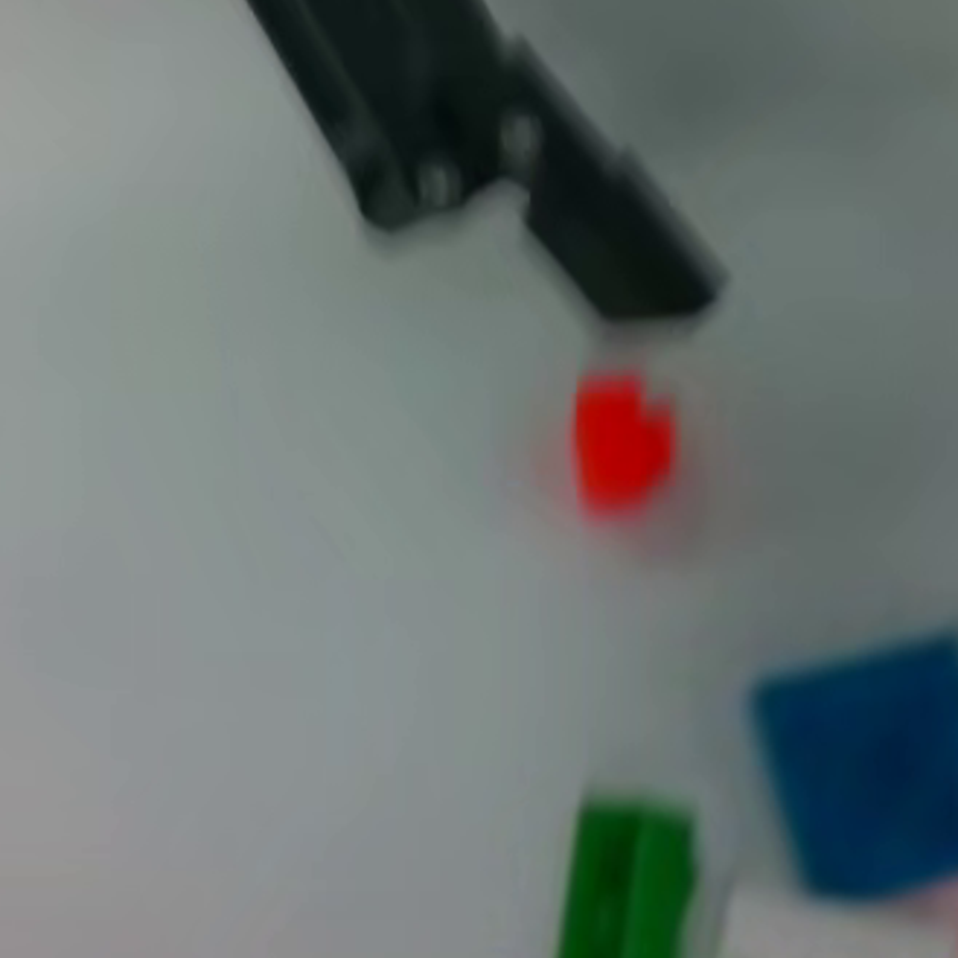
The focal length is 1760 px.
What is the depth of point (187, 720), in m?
0.267
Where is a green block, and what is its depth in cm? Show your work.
Pixel: (636, 857)
Edges: (562, 914), (681, 931)
Size in pixels = √((681 - 562)² + (931 - 914)²) = 120 px
True size ≈ 1.7 cm
Distance = focal length × true size / size in pixels = 1760 × 1.7 / 120 = 24.9 cm
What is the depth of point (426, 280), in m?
0.288
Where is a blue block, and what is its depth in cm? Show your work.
Pixel: (886, 776)
Edges: (855, 658), (921, 884)
Size in pixels = √((921 - 855)² + (884 - 658)²) = 235 px
True size ≈ 3.3 cm
Distance = focal length × true size / size in pixels = 1760 × 3.3 / 235 = 24.7 cm
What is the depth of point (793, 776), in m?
0.255
